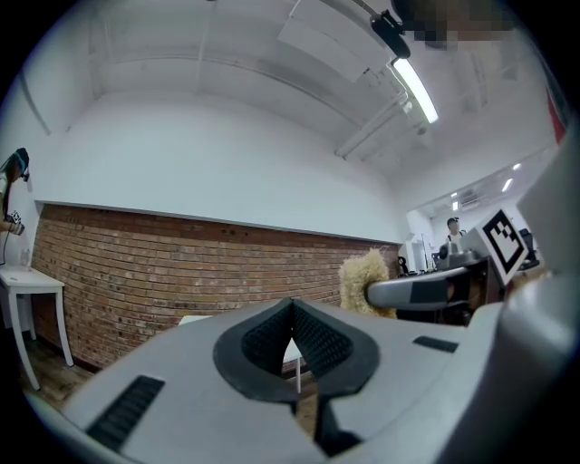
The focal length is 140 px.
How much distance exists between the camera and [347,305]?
0.452ft

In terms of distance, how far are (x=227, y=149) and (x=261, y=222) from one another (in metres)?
0.804

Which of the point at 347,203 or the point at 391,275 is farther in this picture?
the point at 391,275

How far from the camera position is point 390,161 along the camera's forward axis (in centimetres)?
259.5

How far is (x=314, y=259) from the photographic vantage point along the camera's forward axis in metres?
1.454

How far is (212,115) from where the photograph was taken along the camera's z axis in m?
1.160

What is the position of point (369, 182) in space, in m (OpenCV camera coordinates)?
(1.570, -0.975, 2.380)

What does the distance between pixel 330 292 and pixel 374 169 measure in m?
2.985

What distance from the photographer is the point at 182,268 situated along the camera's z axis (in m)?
0.870

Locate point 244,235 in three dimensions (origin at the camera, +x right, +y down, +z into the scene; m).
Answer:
(-0.390, 0.024, 1.169)

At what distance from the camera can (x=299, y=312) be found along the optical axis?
0.313ft

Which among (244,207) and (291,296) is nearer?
(244,207)

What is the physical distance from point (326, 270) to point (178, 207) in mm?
1520

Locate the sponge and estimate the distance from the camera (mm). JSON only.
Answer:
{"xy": [364, 284], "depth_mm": 125}

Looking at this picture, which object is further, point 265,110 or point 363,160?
point 363,160

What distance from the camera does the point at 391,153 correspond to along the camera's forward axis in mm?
2378

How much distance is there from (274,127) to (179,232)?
1.666 metres

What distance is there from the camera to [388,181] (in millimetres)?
3028
